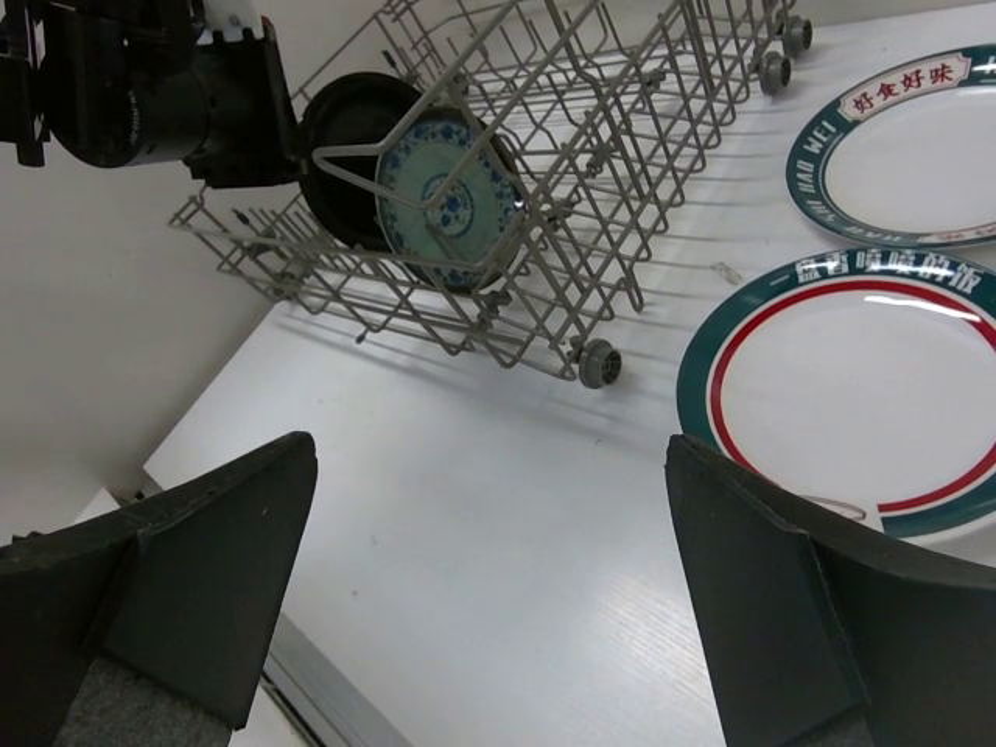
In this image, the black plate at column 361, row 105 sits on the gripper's left.
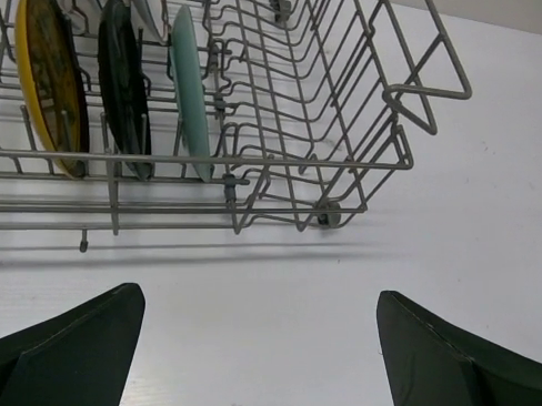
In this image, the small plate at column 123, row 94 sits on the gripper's left.
